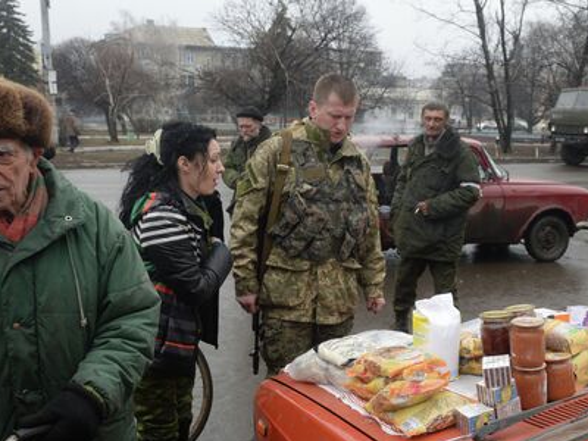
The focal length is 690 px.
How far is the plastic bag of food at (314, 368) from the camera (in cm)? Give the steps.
Edge pixels: (283, 369), (345, 381)
Physical span ≈ 23.9 cm
Span in the image = √((345 - 283)² + (381 - 369)²) = 63 px
Distance from the camera = focal length × physical span / span in the image = 690 × 23.9 / 63 = 261.8 cm
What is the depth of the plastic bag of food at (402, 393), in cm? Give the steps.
Edge pixels: (366, 403), (448, 382)
Physical span ≈ 26.2 cm
Span in the image = √((448 - 366)² + (403 - 382)²) = 85 px
Distance from the camera = focal length × physical span / span in the image = 690 × 26.2 / 85 = 212.7 cm
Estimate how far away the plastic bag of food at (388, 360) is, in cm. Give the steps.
Edge pixels: (359, 361), (425, 355)
Physical span ≈ 22.4 cm
Span in the image = √((425 - 359)² + (361 - 355)²) = 66 px
Distance from the camera = focal length × physical span / span in the image = 690 × 22.4 / 66 = 234.2 cm
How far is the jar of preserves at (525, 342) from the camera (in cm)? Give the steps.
Edge pixels: (527, 316), (527, 369)
Physical span ≈ 16.4 cm
Span in the image = 369 - 316 = 53 px
Distance from the camera = focal length × physical span / span in the image = 690 × 16.4 / 53 = 213.5 cm
